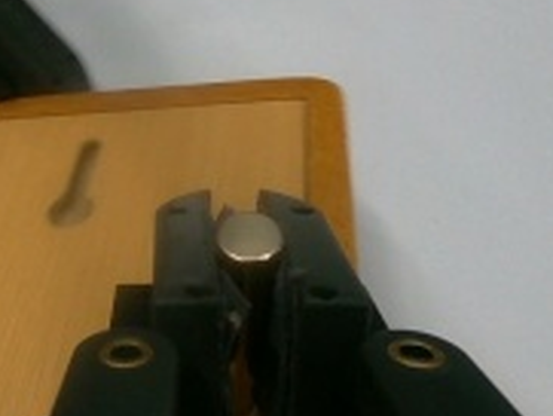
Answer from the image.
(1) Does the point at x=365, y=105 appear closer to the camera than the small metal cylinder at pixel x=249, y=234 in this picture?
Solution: nope
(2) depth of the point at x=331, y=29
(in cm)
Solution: Depth: 24.8 centimetres.
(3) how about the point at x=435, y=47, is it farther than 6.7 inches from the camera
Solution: yep
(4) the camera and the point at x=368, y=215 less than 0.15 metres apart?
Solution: nope
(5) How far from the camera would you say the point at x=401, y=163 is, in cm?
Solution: Depth: 21.4 centimetres.
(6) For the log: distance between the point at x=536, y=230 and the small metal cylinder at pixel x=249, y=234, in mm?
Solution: Estimated: 139 millimetres.
